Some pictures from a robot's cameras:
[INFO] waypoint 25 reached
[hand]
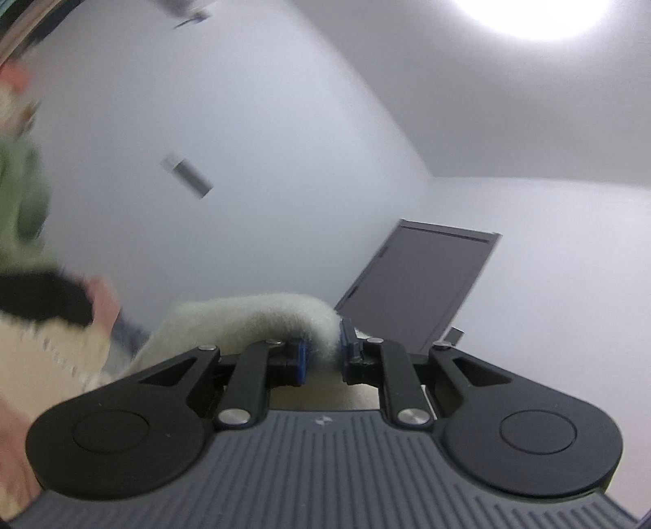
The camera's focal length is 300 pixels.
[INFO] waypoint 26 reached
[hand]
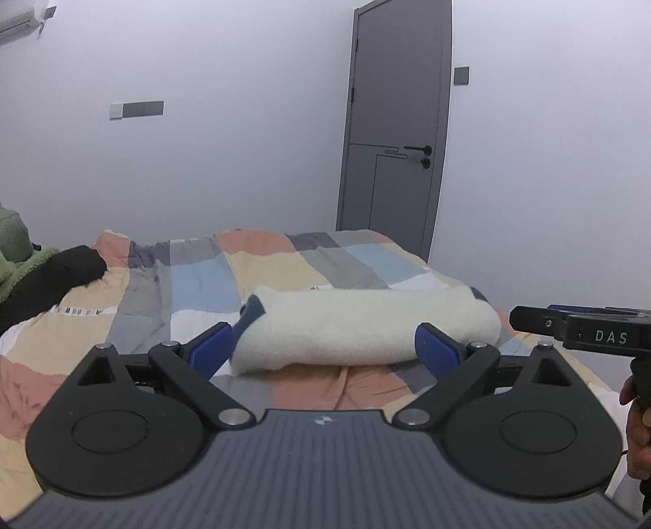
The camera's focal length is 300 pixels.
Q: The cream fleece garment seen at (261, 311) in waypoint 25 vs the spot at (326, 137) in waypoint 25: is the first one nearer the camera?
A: Yes.
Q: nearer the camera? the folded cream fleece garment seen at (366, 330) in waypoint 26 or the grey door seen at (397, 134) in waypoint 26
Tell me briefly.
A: The folded cream fleece garment, I think.
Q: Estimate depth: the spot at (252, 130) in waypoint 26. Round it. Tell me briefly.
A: Maybe 6 ft.
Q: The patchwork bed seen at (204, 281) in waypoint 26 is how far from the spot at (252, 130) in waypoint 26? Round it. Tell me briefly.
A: Best guess: 5 ft.
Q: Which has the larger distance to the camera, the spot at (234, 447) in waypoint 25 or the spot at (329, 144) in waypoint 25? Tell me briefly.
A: Farther: the spot at (329, 144) in waypoint 25
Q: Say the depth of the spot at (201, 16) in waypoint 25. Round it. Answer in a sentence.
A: That's 5 ft.
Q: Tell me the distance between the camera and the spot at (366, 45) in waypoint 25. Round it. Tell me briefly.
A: About 6 ft from the camera.
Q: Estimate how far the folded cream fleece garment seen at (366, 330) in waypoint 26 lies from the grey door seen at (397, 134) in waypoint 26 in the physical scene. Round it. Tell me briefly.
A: ~5 ft
